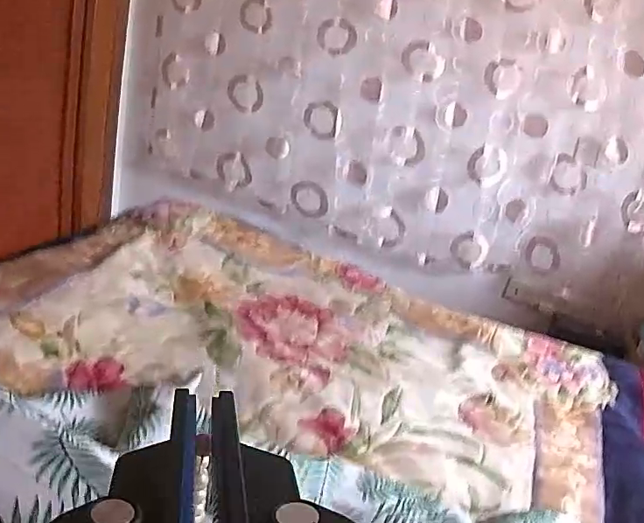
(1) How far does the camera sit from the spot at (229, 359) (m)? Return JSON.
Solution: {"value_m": 0.976}
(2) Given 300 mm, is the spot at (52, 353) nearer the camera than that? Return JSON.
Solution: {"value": false}
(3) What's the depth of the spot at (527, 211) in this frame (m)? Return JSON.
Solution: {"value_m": 1.906}
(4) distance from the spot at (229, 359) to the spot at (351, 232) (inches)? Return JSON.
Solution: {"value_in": 48.2}
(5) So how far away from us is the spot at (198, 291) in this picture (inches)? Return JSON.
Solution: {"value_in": 46.1}
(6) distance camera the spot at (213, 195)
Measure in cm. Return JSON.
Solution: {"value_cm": 223.5}
